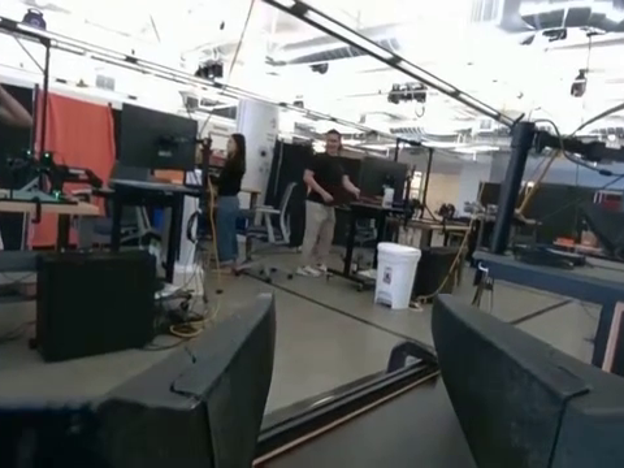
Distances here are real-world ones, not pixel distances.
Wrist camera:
point (277, 129) → point (273, 76) length:
67 centimeters
point (245, 69) z-depth:
509 centimeters
point (497, 92) distance from viewpoint:
493 centimeters
depth at point (475, 367):
8 centimeters
closer one (point (273, 76), point (4, 230)):
point (4, 230)
point (277, 129) depth (from camera):
561 centimeters
camera depth of point (168, 163):
330 centimeters
